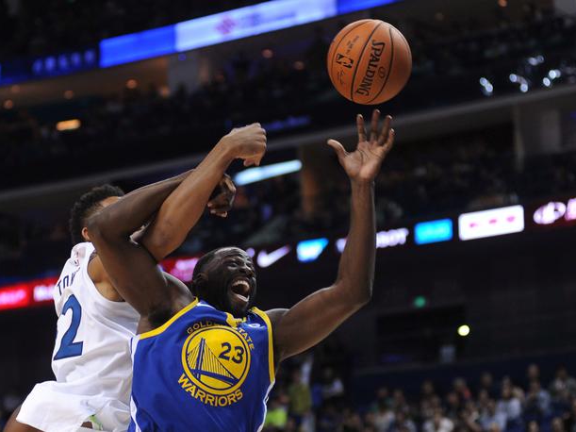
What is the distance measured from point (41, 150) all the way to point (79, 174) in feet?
4.34

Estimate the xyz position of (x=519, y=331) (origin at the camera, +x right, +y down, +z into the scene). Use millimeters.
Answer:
(4661, 2321, 23252)

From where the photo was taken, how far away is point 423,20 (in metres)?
29.2

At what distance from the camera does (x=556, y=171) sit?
2198 centimetres

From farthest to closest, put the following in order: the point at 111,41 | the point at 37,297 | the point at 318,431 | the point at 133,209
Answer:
the point at 111,41 → the point at 37,297 → the point at 318,431 → the point at 133,209

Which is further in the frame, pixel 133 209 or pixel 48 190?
pixel 48 190

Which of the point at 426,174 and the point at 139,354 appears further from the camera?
the point at 426,174

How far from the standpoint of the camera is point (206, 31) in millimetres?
30558

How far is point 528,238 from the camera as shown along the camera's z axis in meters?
21.7

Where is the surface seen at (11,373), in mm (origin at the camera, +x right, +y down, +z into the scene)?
(-7238, 4138, 30178)

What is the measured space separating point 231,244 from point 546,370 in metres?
7.42

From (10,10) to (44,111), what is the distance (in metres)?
3.30

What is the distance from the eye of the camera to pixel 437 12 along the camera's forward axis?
29056 mm

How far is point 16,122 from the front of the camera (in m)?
32.4

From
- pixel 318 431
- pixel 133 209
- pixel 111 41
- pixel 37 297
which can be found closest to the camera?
pixel 133 209

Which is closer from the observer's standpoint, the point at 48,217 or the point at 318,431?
the point at 318,431

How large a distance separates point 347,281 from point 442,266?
20.6 m

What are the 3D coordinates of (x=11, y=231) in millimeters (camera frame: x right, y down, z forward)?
(-7702, 434, 32111)

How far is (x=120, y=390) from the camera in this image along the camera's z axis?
16.3ft

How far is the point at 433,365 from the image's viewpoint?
2226cm

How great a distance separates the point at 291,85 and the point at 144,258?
2354cm

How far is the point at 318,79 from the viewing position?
88.5 feet

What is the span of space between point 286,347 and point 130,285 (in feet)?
2.07
